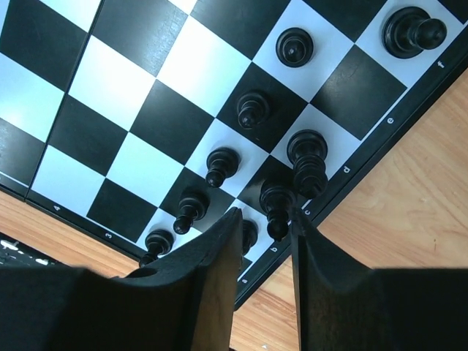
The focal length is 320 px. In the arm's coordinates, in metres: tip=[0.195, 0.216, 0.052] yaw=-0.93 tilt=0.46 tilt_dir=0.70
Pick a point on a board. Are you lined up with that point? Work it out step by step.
Board: at (112, 80)
Spot straight below the gripper: (267, 205)
Error right in the image ≈ -0.072 m
Error up in the image ≈ 0.060 m
Image right, in the arm's axes = (cos(yaw), sin(yaw)) = (cos(-0.93), sin(-0.93)) = (0.598, -0.802)
Image up, in the arm's axes = (-sin(yaw), cos(yaw)) = (0.802, 0.598)
Move = error right × image right + error up × image up = -0.072 × (0.598, -0.802) + 0.060 × (0.802, 0.598) = (0.005, 0.094) m
Target = tip + move = (0.195, 0.216) + (0.005, 0.094) = (0.200, 0.310) m
Length of the move = √(0.005² + 0.094²) = 0.094 m
Lined up (within 0.02 m)? 0.094 ≥ 0.02, so no
